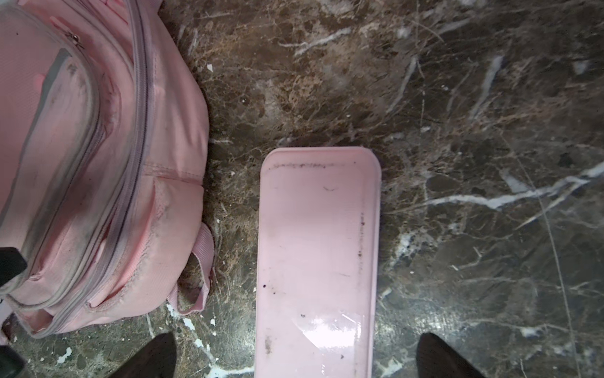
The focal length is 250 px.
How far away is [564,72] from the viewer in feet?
0.561

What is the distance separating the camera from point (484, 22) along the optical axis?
0.184m

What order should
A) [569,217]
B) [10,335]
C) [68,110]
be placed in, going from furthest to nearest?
1. [10,335]
2. [68,110]
3. [569,217]

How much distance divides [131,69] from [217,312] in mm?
217

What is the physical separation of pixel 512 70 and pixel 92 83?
1.000 ft

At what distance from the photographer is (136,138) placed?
19.1cm

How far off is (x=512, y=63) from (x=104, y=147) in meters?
0.315

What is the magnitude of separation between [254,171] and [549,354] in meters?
0.248

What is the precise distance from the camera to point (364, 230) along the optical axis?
17.0 cm

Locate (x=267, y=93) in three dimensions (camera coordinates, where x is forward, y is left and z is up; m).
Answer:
(0.223, 0.031, 0.078)

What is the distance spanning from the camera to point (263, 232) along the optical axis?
0.189 meters

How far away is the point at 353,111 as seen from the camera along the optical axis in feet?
0.670

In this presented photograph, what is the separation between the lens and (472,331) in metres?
0.176

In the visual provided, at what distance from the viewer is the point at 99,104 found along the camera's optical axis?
0.635ft

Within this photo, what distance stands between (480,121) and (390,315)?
149mm

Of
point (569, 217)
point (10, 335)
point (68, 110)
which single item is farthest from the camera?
point (10, 335)

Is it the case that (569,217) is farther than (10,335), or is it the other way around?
(10,335)

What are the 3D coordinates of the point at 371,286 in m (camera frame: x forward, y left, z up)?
(0.169, -0.048, -0.064)

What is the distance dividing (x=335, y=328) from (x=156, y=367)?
0.125 m

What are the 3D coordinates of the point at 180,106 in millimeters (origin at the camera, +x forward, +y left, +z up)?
(208, 102, 64)

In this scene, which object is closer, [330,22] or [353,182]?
[353,182]

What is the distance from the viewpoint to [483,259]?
0.581 ft
